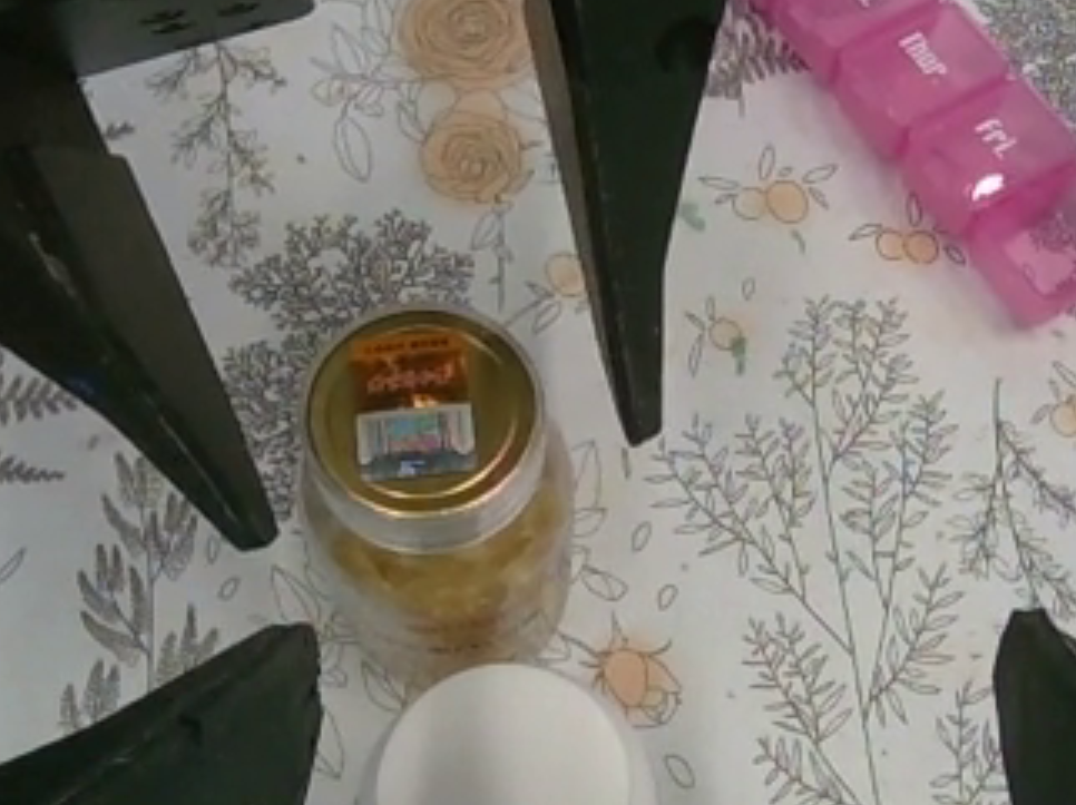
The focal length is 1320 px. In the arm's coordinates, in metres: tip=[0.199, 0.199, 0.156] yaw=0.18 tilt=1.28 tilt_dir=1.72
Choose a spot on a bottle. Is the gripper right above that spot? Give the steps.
Bottle: pixel (436, 499)
Spot straight below the gripper: (625, 756)
Gap right in the picture ≈ -0.031 m
Gap up in the picture ≈ 0.038 m
Picture right, in the arm's axes = (cos(yaw), sin(yaw)) = (cos(0.18), sin(0.18)) = (0.984, 0.179)
Picture up, in the arm's axes = (-sin(yaw), cos(yaw)) = (-0.179, 0.984)
Move = gap right × picture right + gap up × picture up = -0.031 × (0.984, 0.179) + 0.038 × (-0.179, 0.984) = (-0.037, 0.032) m
Goal = tip + move = (0.199, 0.199) + (-0.037, 0.032) = (0.162, 0.231) m
Length of the move = √((-0.037)² + 0.032²) = 0.049 m
Lined up (within 0.02 m)? 0.049 ≥ 0.02, so no
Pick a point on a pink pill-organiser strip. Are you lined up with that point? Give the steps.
Pink pill-organiser strip: pixel (1050, 222)
Spot straight below the gripper: (625, 756)
Gap right in the picture ≈ 0.113 m
Gap up in the picture ≈ 0.158 m
Picture right, in the arm's axes = (cos(yaw), sin(yaw)) = (cos(0.18), sin(0.18)) = (0.984, 0.179)
Picture up, in the arm's axes = (-sin(yaw), cos(yaw)) = (-0.179, 0.984)
Move = gap right × picture right + gap up × picture up = 0.113 × (0.984, 0.179) + 0.158 × (-0.179, 0.984) = (0.083, 0.176) m
Goal = tip + move = (0.199, 0.199) + (0.083, 0.176) = (0.282, 0.375) m
Length of the move = √(0.083² + 0.176²) = 0.195 m
Lined up (within 0.02 m)? 0.195 ≥ 0.02, so no
